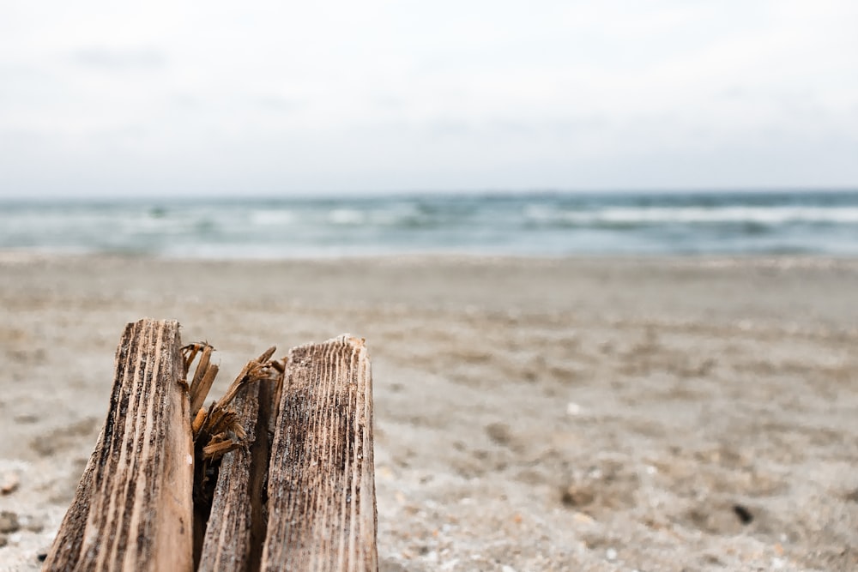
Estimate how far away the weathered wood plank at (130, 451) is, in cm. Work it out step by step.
Edges: (132, 321), (132, 571)
Actual span ≈ 14.1 cm
Apparent span = 571 - 321 = 250 px
Focal length ≈ 790 px
Depth = focal length · actual span / apparent span = 790 · 14.1 / 250 = 44.6 cm
